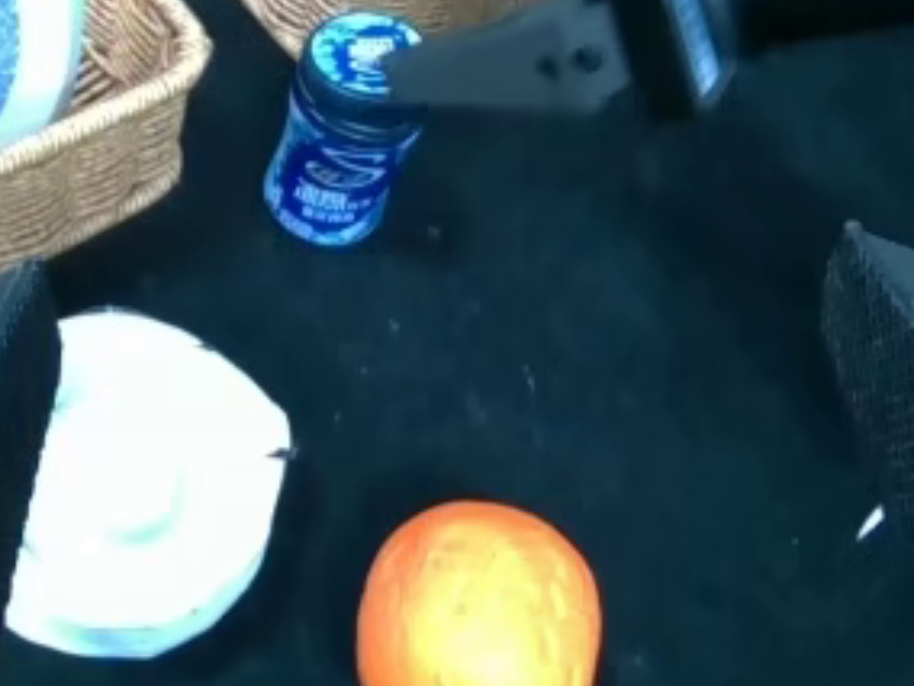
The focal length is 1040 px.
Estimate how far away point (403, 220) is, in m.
0.43
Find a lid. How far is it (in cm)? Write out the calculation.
Position in the image: (146, 487)
Edge pixels: (124, 658), (186, 332)
Size in the image = √((186 - 124)² + (658 - 332)²) = 332 px
Physical size ≈ 10.1 cm
Distance = focal length × physical size / size in the image = 1040 × 10.1 / 332 = 31.6 cm
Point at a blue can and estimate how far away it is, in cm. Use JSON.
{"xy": [349, 133], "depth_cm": 35.9}
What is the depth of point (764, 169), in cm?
50.2
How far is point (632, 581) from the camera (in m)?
0.37
